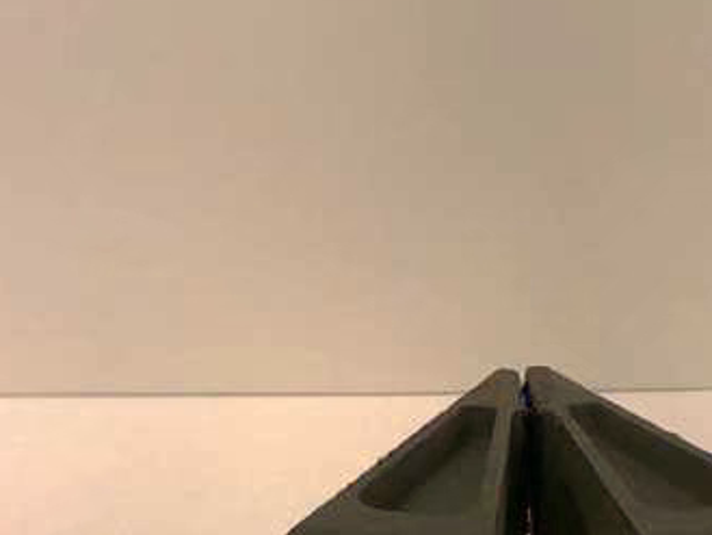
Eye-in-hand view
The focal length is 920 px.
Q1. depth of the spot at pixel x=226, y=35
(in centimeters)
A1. 57.5 centimeters

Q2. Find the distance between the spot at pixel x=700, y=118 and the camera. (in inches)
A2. 21.6 inches

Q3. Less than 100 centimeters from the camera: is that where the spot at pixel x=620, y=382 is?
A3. Yep

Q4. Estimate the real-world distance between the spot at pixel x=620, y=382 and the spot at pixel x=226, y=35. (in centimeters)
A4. 36.0 centimeters

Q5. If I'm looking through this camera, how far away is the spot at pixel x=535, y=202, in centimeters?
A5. 59.4 centimeters

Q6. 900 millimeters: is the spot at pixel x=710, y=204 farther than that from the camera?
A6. Nope

